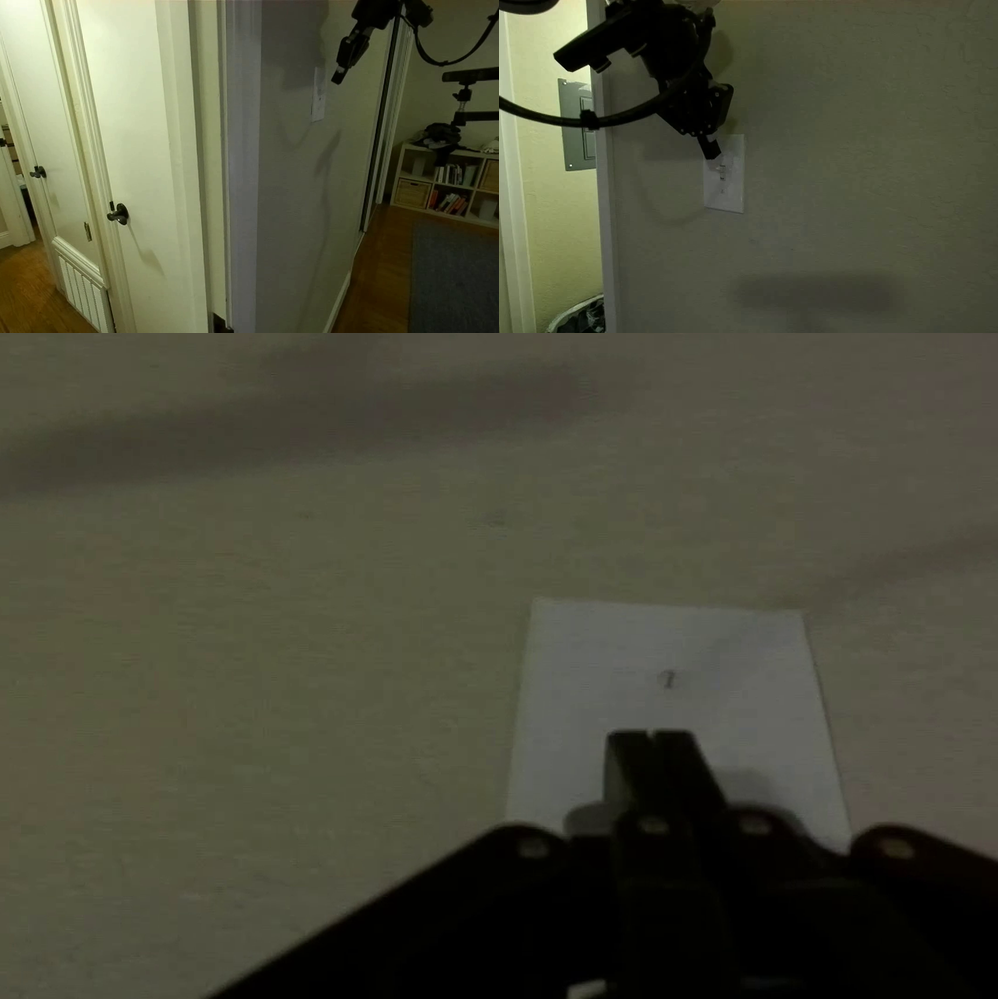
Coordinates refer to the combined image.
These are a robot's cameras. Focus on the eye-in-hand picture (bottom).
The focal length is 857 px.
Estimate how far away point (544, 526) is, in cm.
28.5
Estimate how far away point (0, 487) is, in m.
0.309
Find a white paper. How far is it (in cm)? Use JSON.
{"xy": [564, 661], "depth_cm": 24.2}
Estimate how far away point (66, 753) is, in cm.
22.5
